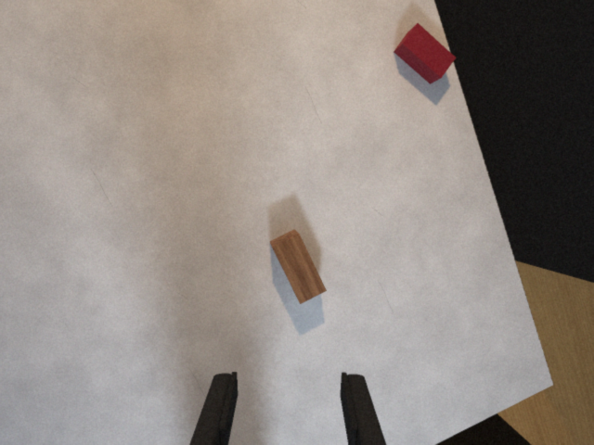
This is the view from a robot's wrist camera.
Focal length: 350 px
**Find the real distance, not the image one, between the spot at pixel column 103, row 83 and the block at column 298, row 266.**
10.7 inches

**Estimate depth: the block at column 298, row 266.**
14.4 inches

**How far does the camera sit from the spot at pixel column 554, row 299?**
46.8 inches

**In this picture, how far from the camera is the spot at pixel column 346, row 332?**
16.6 inches

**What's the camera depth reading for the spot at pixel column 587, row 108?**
21.3 inches

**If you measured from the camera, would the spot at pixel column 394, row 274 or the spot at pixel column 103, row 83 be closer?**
The spot at pixel column 103, row 83

